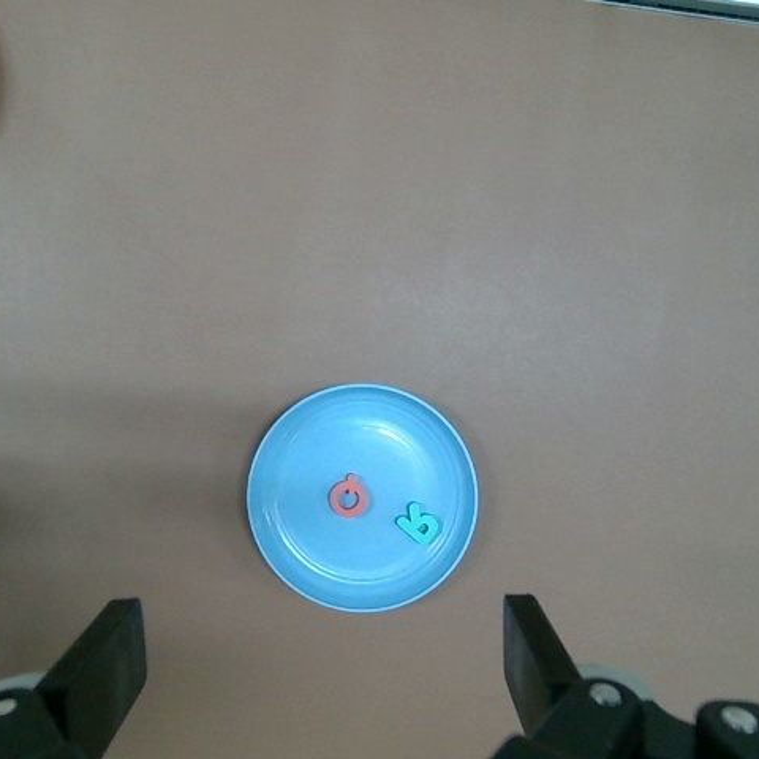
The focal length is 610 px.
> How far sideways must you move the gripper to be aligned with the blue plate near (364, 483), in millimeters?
right: 14
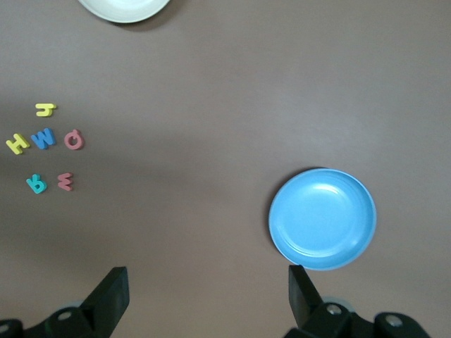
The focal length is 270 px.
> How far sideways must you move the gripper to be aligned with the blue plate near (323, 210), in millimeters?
right: 199
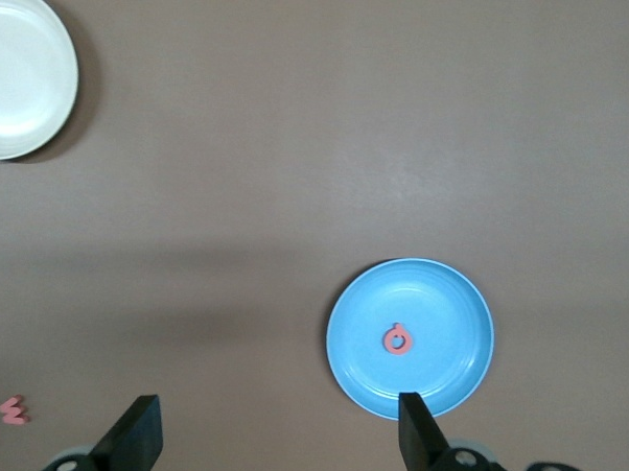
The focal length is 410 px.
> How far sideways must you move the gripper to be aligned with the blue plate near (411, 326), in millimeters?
right: 141
